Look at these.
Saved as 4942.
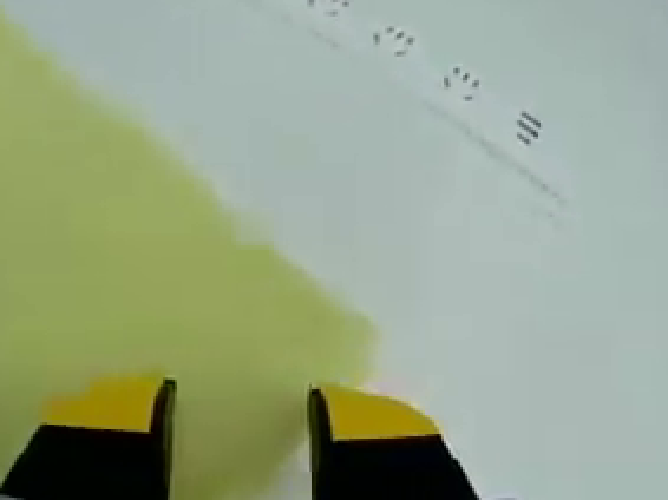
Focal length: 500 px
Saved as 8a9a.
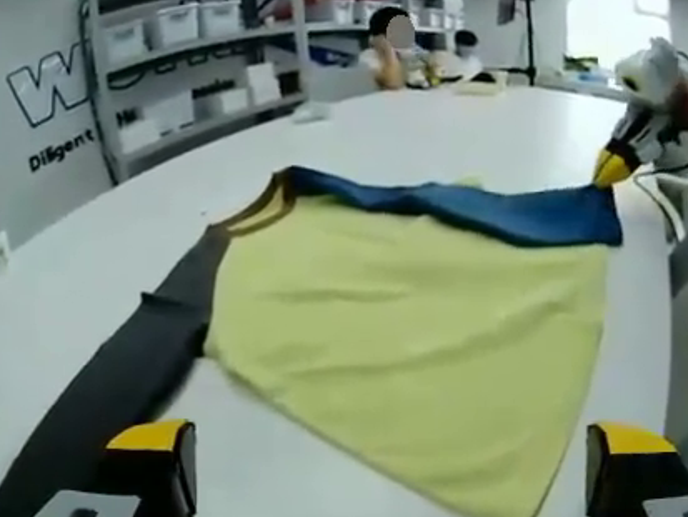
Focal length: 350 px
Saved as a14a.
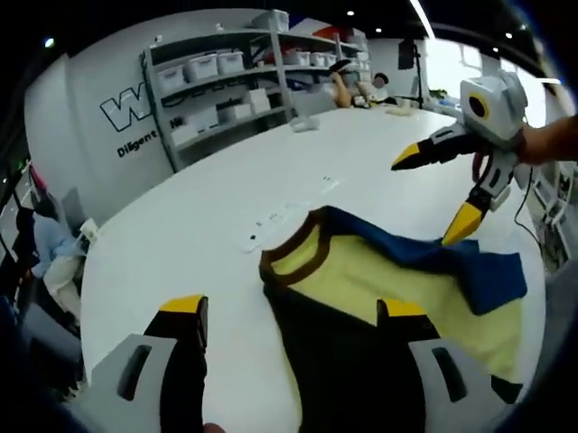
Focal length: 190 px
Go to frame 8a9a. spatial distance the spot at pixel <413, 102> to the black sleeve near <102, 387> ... 126.3 centimeters
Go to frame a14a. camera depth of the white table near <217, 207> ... 41.6 centimeters
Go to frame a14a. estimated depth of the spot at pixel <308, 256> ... 26.8 centimeters
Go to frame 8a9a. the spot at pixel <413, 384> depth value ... 20.7 centimeters
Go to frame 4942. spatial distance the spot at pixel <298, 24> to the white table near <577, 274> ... 18.0 centimeters
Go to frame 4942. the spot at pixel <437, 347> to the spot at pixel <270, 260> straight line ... 6.5 centimeters
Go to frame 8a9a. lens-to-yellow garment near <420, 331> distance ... 24.5 centimeters
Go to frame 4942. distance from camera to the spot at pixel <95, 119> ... 16.3 centimeters
